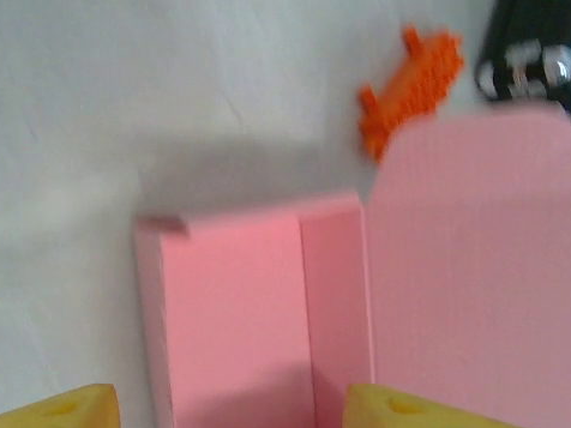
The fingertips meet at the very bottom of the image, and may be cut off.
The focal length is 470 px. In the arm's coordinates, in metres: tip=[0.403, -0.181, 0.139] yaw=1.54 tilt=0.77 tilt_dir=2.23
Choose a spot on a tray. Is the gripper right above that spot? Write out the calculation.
Tray: at (234, 326)
Going straight down, the gripper lands at: (49, 322)
Offset right in the image: about 0.090 m
Offset up in the image: about -0.012 m
Image right, in the arm's axes = (cos(yaw), sin(yaw)) = (cos(1.54), sin(1.54)) = (0.031, 1.000)
Image up, in the arm's axes = (-sin(yaw), cos(yaw)) = (-1.000, 0.031)
Move = offset right * image right + offset up * image up = 0.090 * (0.031, 1.000) + (-0.012) * (-1.000, 0.031) = (0.015, 0.090) m
Goal = tip + move = (0.403, -0.181) + (0.015, 0.090) = (0.418, -0.091) m
Length of the move = sqrt(0.015^2 + 0.090^2) = 0.091 m
Lined up (within 0.02 m)? 0.091 >= 0.02, so no
